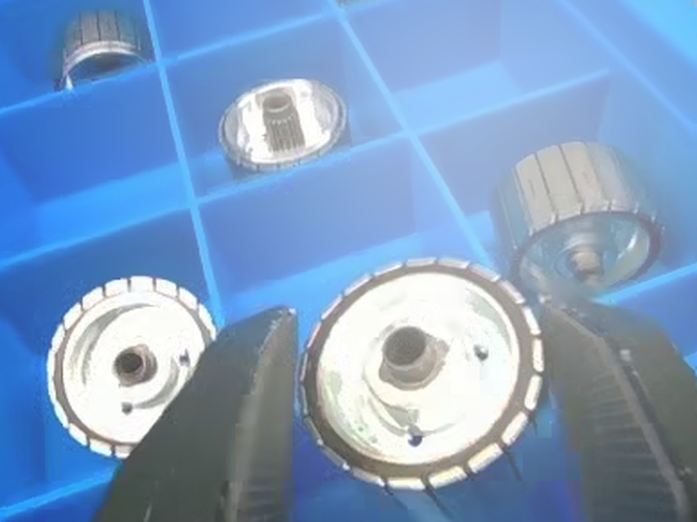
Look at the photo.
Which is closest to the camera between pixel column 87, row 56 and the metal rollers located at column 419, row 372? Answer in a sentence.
The metal rollers located at column 419, row 372 are closest.
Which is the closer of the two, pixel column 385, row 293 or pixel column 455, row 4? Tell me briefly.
Should be pixel column 385, row 293.
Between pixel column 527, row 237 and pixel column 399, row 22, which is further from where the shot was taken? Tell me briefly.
pixel column 399, row 22
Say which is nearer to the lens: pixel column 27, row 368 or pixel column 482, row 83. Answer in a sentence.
Pixel column 27, row 368 is in front.
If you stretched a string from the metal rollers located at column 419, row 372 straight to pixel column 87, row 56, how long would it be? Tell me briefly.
roughly 14cm
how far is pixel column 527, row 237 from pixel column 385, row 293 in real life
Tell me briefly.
Estimated: 4cm.
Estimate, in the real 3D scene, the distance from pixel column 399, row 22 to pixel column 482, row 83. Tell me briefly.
Looks like 3cm.
